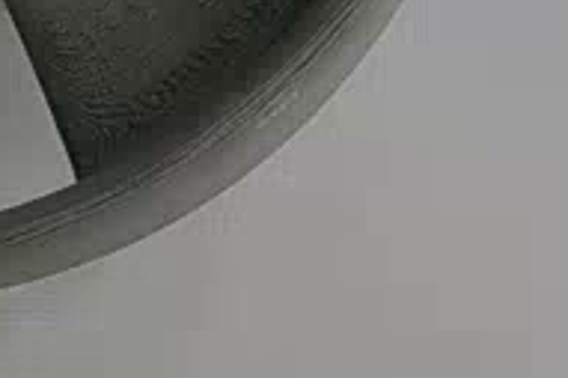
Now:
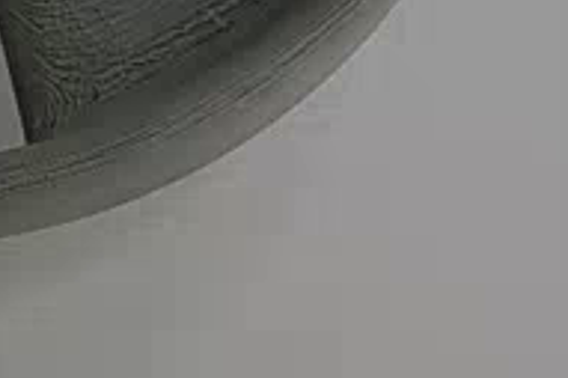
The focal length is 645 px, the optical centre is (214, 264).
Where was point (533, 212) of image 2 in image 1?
[443, 271]
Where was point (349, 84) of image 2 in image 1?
[300, 154]
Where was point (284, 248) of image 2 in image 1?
[235, 285]
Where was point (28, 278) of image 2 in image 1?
[24, 292]
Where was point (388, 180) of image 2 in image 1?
[325, 235]
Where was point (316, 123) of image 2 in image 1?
[270, 184]
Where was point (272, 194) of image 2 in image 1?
[229, 240]
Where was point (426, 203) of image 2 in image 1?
[356, 257]
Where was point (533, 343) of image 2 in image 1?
out of view
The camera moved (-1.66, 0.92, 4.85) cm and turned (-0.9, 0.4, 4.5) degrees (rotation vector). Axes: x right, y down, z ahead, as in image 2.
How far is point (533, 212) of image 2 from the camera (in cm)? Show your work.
Match in image 1: (443, 271)
Lens distortion: small
Without the rotation = (443, 271) rotated by (0.9, -0.4, -4.5) degrees = (437, 243)
Shift in x = 437 - 533 = -96 px
Pixels from centre = 437 - 214 = 223 px
Depth = (focal length · move right - pixels from centre · move ahead) / shift = (645 · (-1.66) - 223 · 4.85) / (-96) = (-1070.7 - 1081.55) / (-96) = -2152.25 / (-96) = 22.4 cm
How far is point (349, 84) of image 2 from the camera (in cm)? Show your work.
Match in image 1: (300, 154)
Lens distortion: small
Without the rotation = (300, 154) rotated by (0.9, -0.4, -4.5) degrees = (286, 137)
Shift in x = 286 - 349 = -63 px
Pixels from centre = 286 - 214 = 72 px
Depth = (focal length · move right - pixels from centre · move ahead) / shift = (645 · (-1.66) - 72 · 4.85) / (-63) = (-1070.7 - 349.2) / (-63) = -1419.9 / (-63) = 22.5 cm
